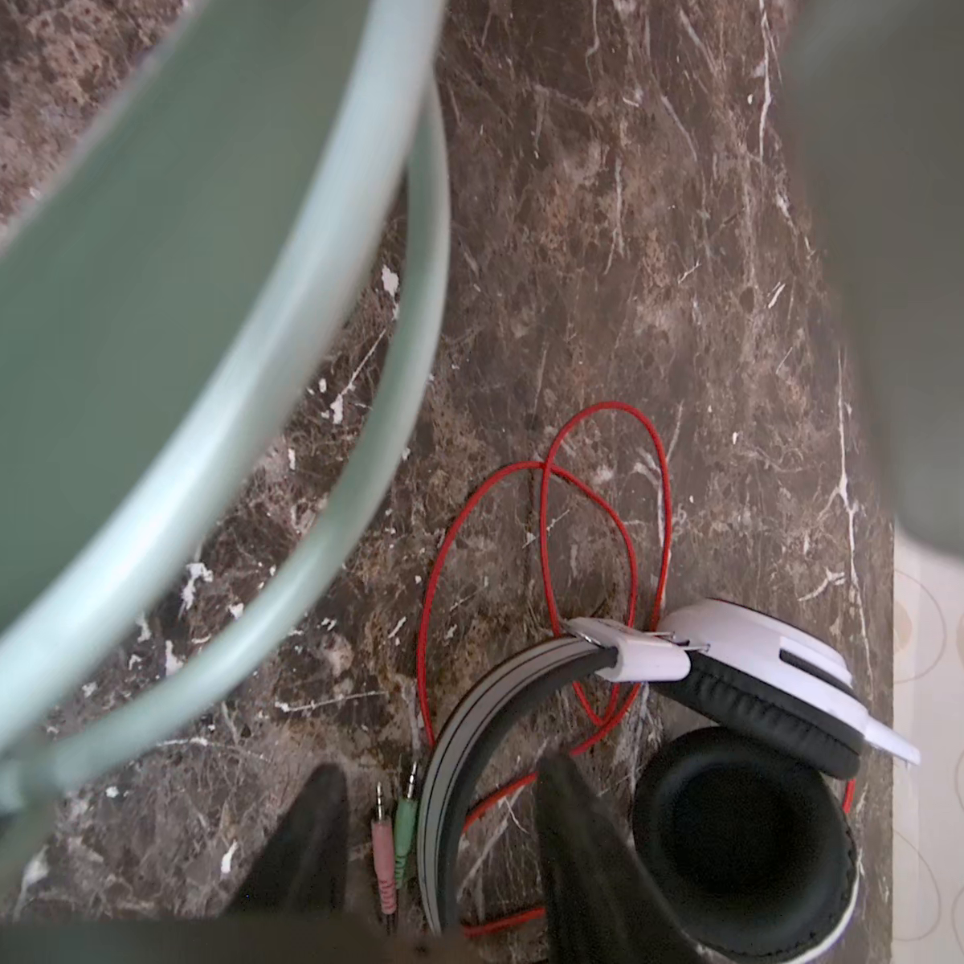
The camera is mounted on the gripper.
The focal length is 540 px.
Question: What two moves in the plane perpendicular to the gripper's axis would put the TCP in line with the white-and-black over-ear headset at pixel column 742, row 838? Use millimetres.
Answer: Move the gripper 146 millimetres right and 176 millimetres down.

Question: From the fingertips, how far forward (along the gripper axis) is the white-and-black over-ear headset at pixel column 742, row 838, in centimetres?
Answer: Approximately 9.6 centimetres.

